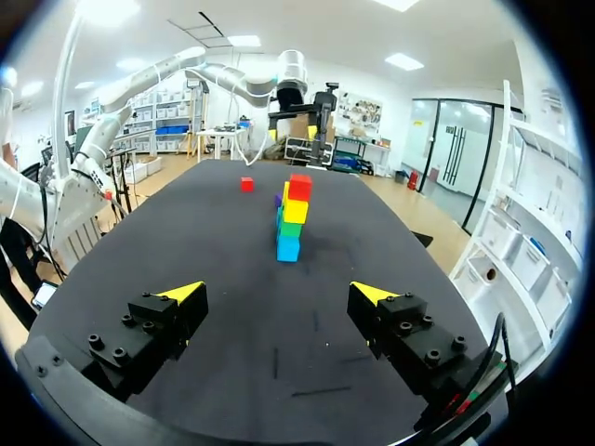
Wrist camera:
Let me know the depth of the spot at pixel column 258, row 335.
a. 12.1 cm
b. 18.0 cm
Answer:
b.
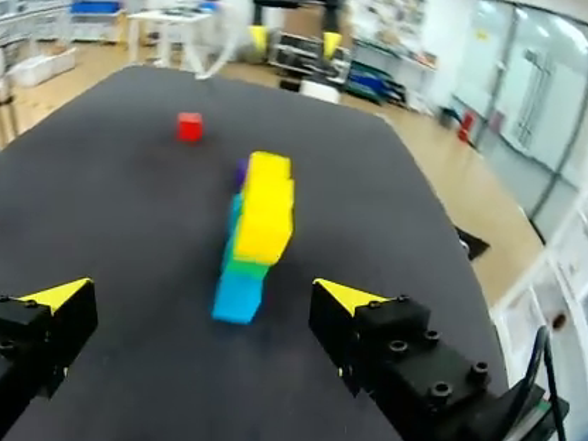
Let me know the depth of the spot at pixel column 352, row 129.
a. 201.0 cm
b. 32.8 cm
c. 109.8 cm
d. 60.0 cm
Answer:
d.
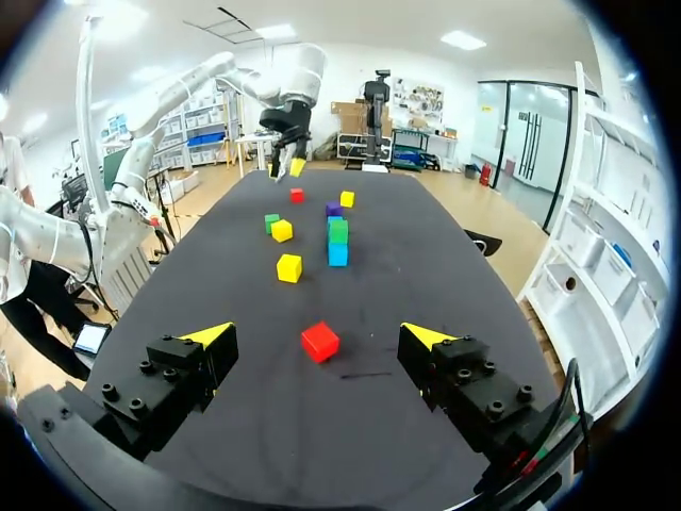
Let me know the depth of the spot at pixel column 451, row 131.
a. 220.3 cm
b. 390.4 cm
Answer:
b.
